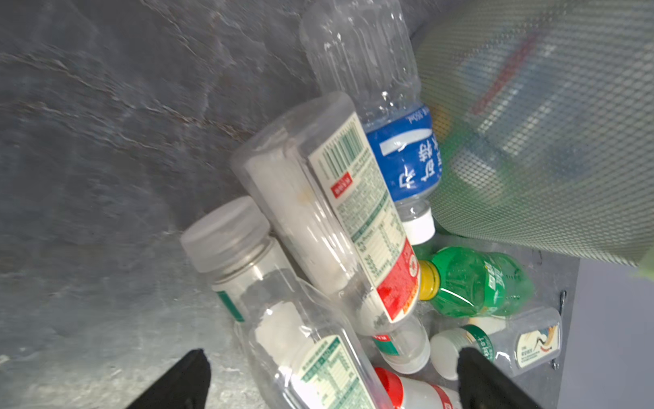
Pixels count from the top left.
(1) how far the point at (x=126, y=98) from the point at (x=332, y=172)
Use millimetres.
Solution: Looks like 112mm.
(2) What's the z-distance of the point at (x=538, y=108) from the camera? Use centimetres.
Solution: Roughly 15.8cm from the viewpoint.
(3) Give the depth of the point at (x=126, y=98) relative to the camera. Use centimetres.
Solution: About 13.8cm.
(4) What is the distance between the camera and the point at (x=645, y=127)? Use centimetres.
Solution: Approximately 12.5cm.
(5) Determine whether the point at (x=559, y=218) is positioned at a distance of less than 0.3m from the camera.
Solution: yes
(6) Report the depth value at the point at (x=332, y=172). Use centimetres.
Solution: That's 12.3cm.
